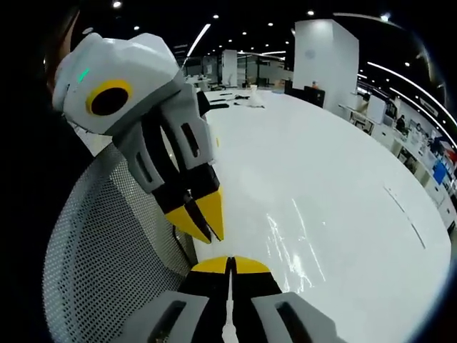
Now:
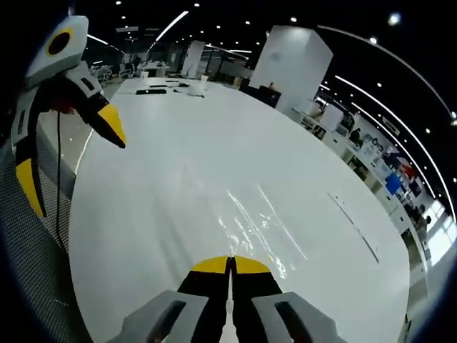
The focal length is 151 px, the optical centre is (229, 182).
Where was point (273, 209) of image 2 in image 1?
[347, 201]
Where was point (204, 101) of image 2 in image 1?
[263, 111]
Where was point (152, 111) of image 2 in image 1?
[227, 125]
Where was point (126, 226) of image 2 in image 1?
[249, 220]
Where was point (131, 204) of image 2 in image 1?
[249, 204]
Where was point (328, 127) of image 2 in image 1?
[375, 120]
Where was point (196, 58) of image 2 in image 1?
[233, 66]
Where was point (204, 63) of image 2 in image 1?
[242, 70]
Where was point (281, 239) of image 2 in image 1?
[354, 222]
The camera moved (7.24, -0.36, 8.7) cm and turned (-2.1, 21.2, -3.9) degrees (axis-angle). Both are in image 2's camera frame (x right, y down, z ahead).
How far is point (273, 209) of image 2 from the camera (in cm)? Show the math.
Match in image 1: (347, 201)
Lens distortion: too large to triangulate
Depth ≈ 26.5 cm
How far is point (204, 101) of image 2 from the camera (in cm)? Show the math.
Match in image 1: (263, 111)
Lens distortion: too large to triangulate
Depth ≈ 65.6 cm
